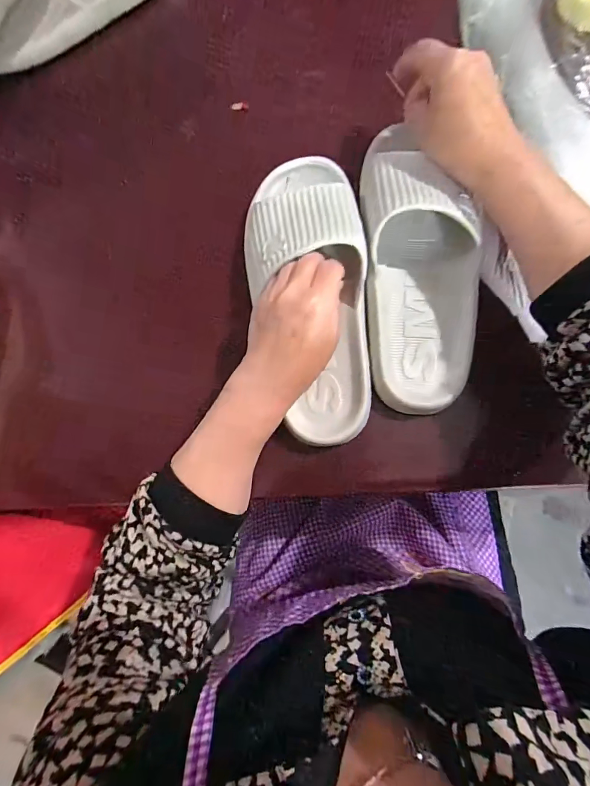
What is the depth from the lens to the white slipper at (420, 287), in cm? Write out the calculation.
Opposite edges: (403, 124), (422, 414)
Actual size parallel to the image plane ~ 26.4 cm
Size in pixels = sqrt((422 - 403)**2 + (414 - 124)**2) = 291 px
Focal length ~ 400 px
Distance from the camera = focal length * actual size / size in pixels = 400 * 26.4 / 291 = 36.3 cm
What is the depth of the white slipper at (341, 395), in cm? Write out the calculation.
Opposite edges: (303, 156), (310, 444)
Actual size parallel to the image plane ~ 25.9 cm
Size in pixels = sqrt((310 - 303)**2 + (444 - 156)**2) = 288 px
Distance from the camera = focal length * actual size / size in pixels = 400 * 25.9 / 288 = 36.0 cm
